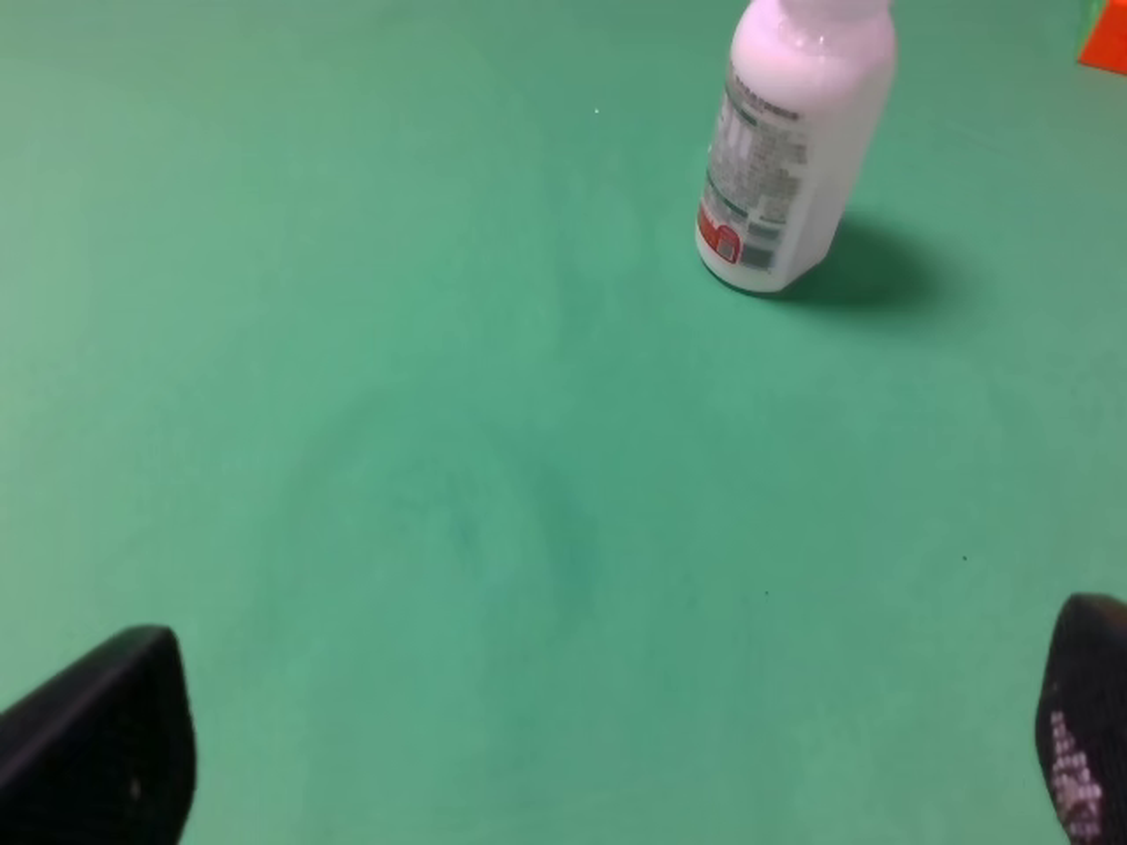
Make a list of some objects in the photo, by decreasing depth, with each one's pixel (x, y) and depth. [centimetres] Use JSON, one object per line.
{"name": "orange object", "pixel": [1104, 46], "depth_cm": 53.3}
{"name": "white plastic bottle", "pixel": [809, 81], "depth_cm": 35.7}

